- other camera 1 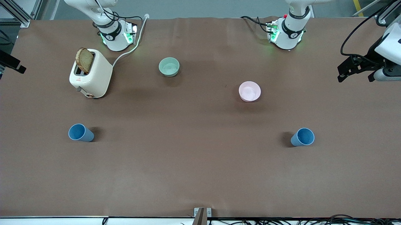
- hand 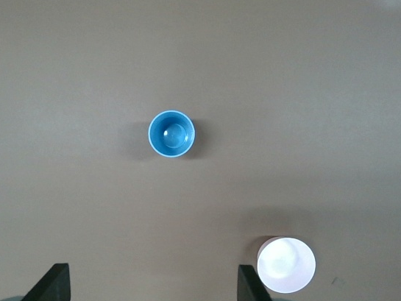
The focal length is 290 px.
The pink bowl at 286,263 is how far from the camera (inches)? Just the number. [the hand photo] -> 23.9
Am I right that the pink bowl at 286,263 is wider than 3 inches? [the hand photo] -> Yes.
